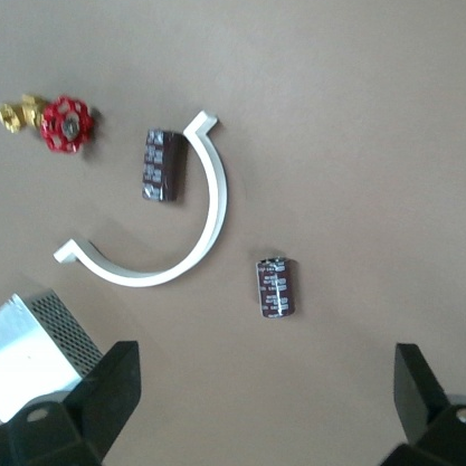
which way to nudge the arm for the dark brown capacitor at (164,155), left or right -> Left.
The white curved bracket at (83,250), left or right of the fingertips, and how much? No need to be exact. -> Left by 18 centimetres.
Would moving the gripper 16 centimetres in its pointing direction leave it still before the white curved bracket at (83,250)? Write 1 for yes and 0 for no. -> 1
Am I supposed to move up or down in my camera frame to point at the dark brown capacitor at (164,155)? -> Up.
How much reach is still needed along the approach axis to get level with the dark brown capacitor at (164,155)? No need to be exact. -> 21 centimetres.
